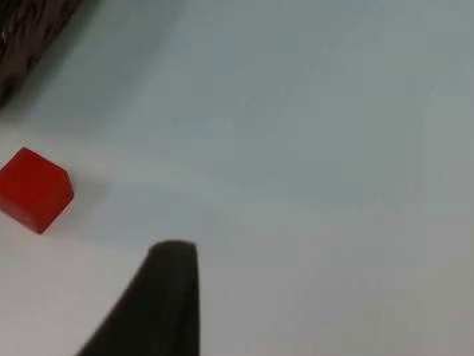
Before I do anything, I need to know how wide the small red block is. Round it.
The physical width of the small red block comes out to 0.04 m.
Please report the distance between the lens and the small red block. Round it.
The camera sees the small red block at a depth of 0.41 m.
